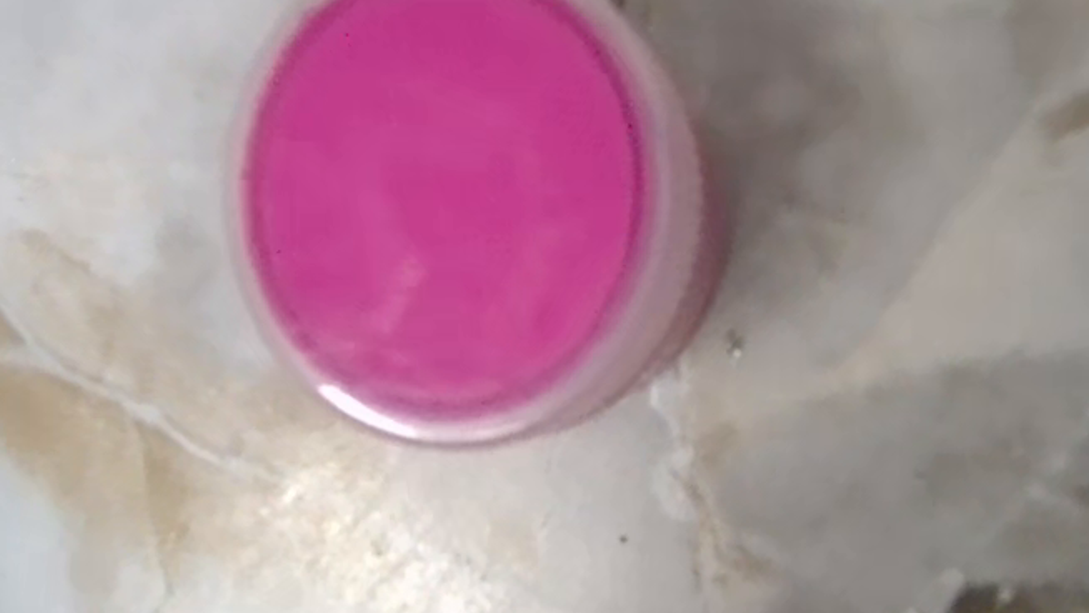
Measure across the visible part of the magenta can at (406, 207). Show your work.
Actual span ≈ 3.3 cm
Opposite edges: (239, 254), (693, 129)
Span in pixels = √((693 - 239)² + (254 - 129)²) = 471 px
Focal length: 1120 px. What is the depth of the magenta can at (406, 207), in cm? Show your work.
Depth = focal length · actual span / span in pixels = 1120 · 3.3 / 471 = 7.8 cm
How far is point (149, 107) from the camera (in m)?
0.117
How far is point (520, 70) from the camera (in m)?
0.075
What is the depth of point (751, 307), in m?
0.107
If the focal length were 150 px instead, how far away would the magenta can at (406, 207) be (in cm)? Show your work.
Depth = focal length · actual span / span in pixels = 150 · 3.3 / 471 = 1.1 cm
